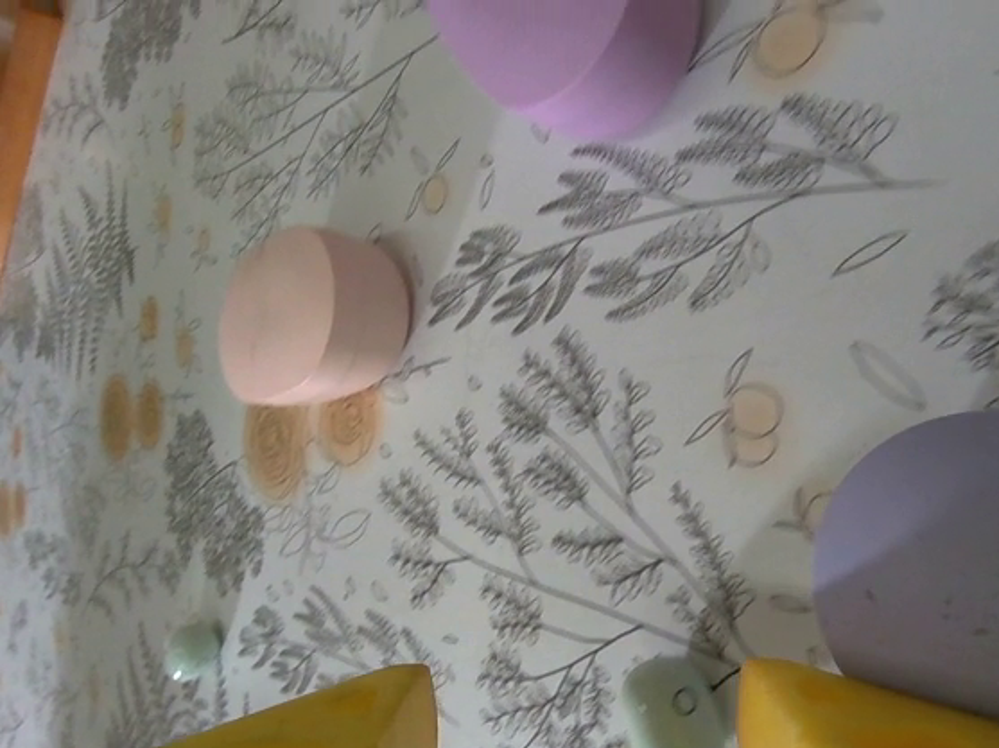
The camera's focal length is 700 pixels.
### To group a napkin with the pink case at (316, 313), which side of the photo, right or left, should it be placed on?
Left.

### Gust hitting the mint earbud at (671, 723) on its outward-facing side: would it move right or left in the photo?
Left.

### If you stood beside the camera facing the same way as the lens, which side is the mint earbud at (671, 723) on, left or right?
Right.

